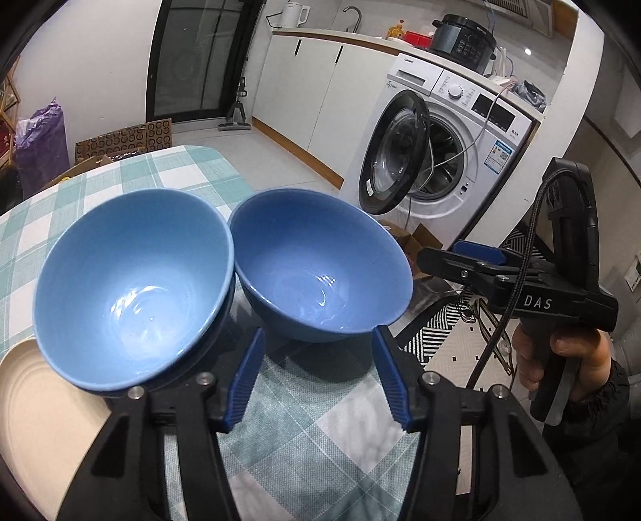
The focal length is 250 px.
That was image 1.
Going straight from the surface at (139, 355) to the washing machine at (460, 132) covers 40 inches.
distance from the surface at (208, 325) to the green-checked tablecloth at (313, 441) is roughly 6 inches
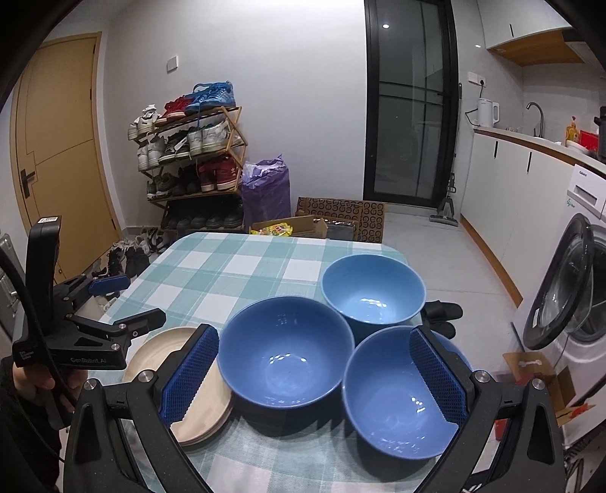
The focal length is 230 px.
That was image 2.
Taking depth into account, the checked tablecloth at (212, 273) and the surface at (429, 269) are 46 inches apart.
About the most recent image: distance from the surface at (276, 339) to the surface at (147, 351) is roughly 9 inches
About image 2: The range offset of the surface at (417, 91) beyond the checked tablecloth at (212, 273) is 31 inches.
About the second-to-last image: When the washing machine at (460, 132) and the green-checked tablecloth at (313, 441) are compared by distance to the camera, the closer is the green-checked tablecloth.
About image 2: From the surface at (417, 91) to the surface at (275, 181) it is 55 inches.
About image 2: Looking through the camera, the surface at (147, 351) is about 12 inches away.
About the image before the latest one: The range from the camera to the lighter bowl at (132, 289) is 7 inches.
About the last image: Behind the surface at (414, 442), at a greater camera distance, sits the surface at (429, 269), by 42 inches.
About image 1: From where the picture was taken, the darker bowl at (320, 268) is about 11 inches away.
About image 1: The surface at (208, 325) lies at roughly 5 inches from the camera.
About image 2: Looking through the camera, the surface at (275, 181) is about 41 inches away.
